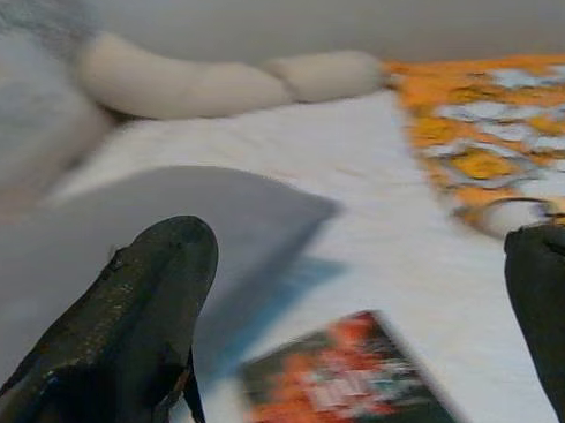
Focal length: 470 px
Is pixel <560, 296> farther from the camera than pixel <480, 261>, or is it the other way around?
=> pixel <480, 261>
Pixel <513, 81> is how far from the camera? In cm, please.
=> 105.5 centimetres
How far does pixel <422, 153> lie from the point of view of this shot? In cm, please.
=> 76.7 centimetres
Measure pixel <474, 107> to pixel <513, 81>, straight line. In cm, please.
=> 21.7 centimetres
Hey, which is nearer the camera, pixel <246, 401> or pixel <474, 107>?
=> pixel <246, 401>
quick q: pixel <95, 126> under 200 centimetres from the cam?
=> yes
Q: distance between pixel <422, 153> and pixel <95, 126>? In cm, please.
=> 67.2 centimetres
